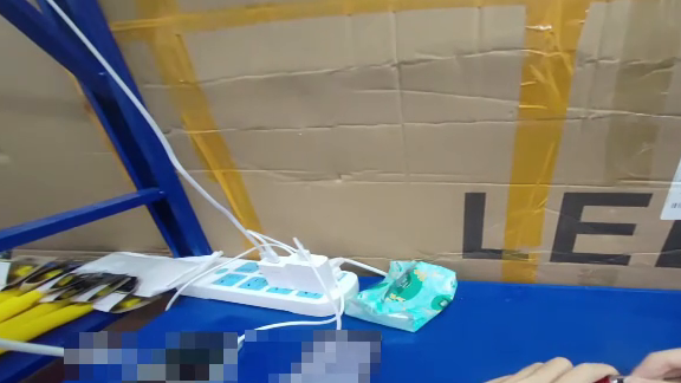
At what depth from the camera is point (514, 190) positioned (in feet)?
1.358

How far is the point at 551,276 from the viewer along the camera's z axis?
0.435 meters

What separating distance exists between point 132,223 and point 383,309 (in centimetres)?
46.9

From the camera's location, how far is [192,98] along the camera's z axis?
0.490m

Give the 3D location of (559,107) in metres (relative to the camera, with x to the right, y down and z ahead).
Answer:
(0.213, -0.106, 0.364)

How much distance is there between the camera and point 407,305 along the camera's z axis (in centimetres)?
39.3

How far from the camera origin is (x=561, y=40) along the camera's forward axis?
1.138 ft

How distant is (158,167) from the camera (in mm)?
522

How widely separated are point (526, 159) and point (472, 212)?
99 mm

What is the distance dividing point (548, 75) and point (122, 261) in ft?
2.085

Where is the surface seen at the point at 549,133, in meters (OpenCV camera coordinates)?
(0.213, -0.078, 0.378)

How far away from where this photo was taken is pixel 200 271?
509 mm

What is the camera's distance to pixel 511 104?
380mm

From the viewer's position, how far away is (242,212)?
538mm

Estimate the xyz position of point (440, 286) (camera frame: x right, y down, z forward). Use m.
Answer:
(0.122, 0.154, 0.427)

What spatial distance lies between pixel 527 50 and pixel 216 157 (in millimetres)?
374

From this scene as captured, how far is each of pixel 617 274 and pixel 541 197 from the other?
170 millimetres
